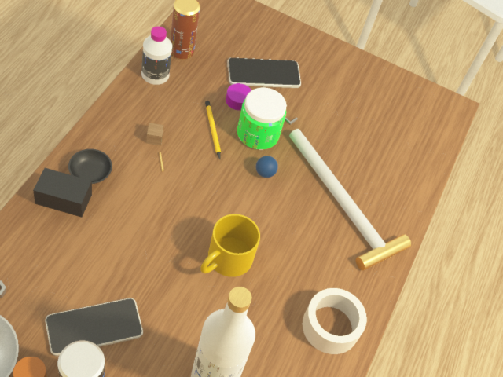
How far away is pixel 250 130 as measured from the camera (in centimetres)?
148.0

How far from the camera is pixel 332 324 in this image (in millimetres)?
1331

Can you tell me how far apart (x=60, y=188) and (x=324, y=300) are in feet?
1.65

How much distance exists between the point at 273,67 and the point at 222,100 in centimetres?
14.8

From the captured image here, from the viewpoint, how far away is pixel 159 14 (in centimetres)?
264.3

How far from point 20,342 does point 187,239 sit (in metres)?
0.34

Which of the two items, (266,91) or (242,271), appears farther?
(266,91)

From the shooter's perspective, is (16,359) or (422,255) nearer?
(16,359)

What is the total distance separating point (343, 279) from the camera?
54.58 inches

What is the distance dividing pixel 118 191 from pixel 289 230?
0.33 m

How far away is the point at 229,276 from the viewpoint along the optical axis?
1.35m

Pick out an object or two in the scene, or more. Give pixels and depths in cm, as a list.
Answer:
- bowl (90, 165): 143.6 cm
- phone (264, 72): 163.4 cm

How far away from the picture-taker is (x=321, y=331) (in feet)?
4.16

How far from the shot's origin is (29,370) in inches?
44.54

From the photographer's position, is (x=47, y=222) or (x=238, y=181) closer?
(x=47, y=222)

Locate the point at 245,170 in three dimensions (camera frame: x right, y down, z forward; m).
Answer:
(-0.011, -0.034, 1.490)

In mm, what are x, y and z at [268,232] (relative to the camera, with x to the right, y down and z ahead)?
(31, 81, 1418)

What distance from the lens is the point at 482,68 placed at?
8.995 ft
